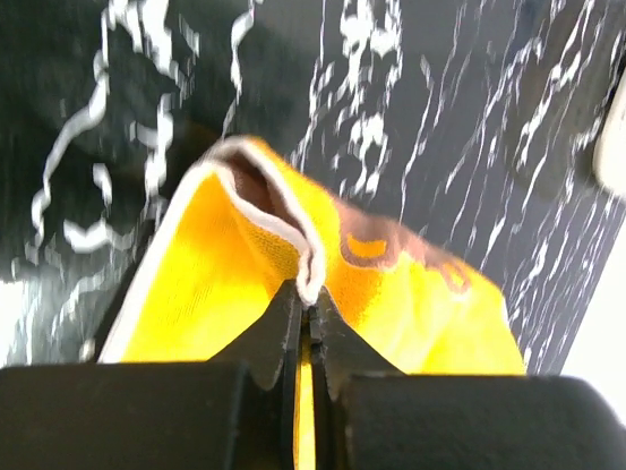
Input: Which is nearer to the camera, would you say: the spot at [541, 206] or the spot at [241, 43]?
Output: It looks like the spot at [241, 43] is nearer.
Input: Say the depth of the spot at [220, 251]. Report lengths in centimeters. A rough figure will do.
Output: 19 cm, roughly.
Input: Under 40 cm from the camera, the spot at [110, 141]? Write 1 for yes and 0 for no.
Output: 1
